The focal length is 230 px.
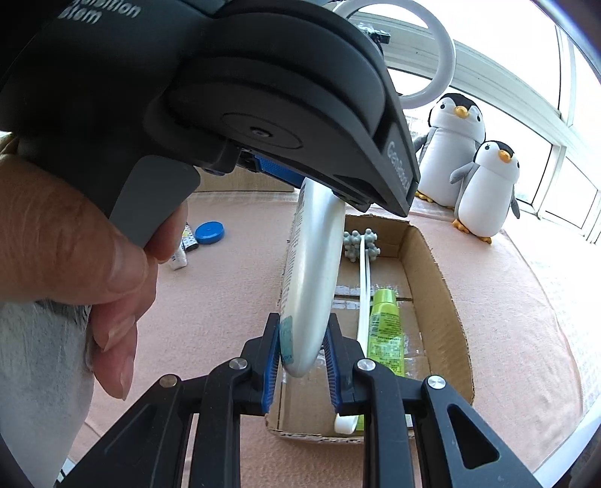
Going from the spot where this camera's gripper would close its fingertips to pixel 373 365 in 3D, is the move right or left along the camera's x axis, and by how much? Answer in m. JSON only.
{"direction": "right", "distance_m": 0.024}

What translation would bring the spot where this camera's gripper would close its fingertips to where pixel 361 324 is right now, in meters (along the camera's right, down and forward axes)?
(0.055, 0.024, 0.079)

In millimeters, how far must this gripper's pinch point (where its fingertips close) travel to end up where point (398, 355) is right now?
129

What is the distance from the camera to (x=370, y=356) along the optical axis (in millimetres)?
198

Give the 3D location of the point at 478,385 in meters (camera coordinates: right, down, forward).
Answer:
(0.201, 0.142, 0.176)

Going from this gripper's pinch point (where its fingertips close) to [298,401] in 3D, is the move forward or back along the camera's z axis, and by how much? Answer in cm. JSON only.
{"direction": "forward", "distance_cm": 5.3}

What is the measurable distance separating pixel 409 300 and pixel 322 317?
0.702 feet

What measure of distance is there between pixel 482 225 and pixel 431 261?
24.8cm

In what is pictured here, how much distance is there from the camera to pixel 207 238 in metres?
0.340

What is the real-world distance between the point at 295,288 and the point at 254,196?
0.400 meters

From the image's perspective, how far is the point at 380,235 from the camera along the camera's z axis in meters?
0.304

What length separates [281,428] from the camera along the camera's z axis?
0.538ft

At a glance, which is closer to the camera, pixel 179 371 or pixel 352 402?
pixel 352 402

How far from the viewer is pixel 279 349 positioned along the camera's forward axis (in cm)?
9.5

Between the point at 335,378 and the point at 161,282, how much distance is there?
298 millimetres

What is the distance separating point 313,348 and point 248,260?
0.801ft

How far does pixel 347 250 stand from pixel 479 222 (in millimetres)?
303

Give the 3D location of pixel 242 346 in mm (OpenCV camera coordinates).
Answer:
(-62, 90, 224)

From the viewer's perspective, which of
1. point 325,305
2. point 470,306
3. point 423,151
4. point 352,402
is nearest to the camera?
point 352,402

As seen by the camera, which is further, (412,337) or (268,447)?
(412,337)

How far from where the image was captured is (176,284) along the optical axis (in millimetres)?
282

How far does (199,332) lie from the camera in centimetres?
23.3

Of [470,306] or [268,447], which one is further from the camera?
[470,306]

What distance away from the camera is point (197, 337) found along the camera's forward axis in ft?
0.748

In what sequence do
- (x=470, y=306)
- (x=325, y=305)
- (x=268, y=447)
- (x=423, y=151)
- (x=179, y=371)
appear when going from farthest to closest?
1. (x=423, y=151)
2. (x=470, y=306)
3. (x=179, y=371)
4. (x=268, y=447)
5. (x=325, y=305)

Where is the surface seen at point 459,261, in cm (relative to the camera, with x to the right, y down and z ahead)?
(26.8, 0.1, 32.9)

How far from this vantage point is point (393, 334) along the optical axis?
216 mm
